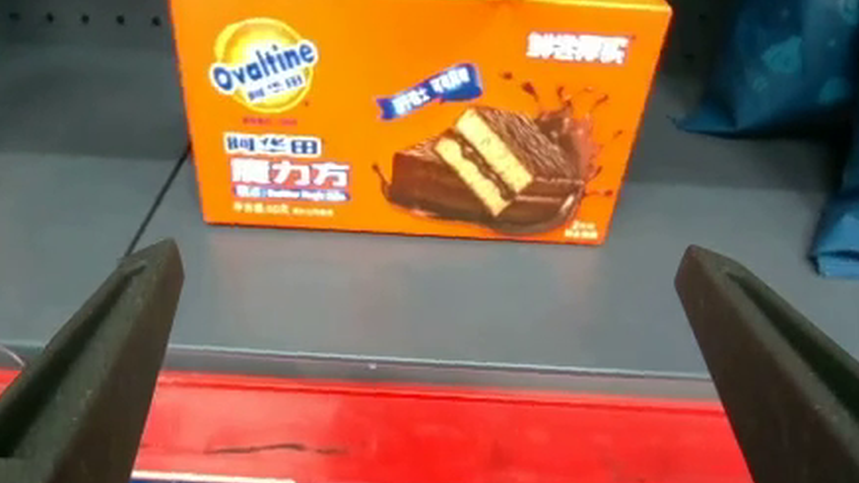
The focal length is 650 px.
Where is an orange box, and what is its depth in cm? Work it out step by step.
Location: (416, 97)
Endpoints: (184, 87), (641, 111)
Apparent span = sqrt((641 - 184)**2 + (111 - 87)**2) = 458 px
True span ~ 16.5 cm
Depth = focal length * true span / apparent span = 650 * 16.5 / 458 = 23.4 cm
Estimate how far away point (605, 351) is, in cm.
22.7
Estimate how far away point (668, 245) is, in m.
0.279
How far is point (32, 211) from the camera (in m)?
0.280
